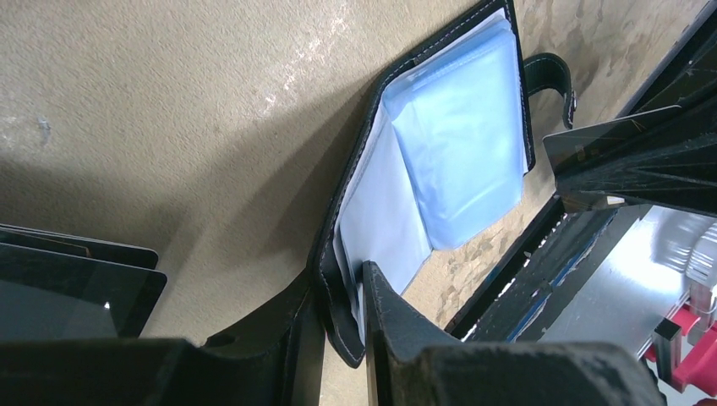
Quick check: fingertips to the card holder at (412, 206), along the approach axis, how far, in cm? No need to be exact. Answer in JSON.
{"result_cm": 3}
Looking at this frame, should the TCP go left to align with the card holder at (412, 206)? Answer in JSON.
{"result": false}
